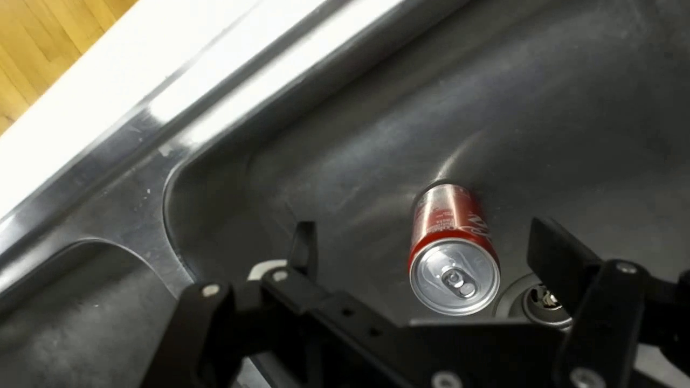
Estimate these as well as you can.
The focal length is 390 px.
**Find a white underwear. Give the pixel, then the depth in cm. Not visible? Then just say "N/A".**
N/A

**Calculate the distance from point x=493, y=124 to the can at x=453, y=258. [cm]
Not visible? Then just say "N/A".**
12.9 cm

